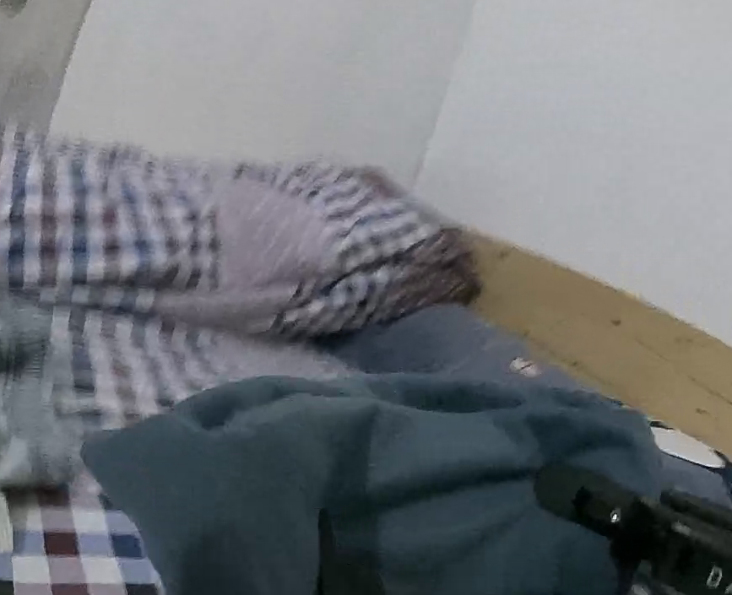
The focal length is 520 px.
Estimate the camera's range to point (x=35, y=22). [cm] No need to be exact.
roughly 88 centimeters
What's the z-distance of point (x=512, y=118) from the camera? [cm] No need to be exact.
roughly 141 centimeters
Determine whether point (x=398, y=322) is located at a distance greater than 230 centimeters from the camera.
no
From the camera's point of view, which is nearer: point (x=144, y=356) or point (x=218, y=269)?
point (x=144, y=356)
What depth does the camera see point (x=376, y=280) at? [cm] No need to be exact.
roughly 104 centimeters
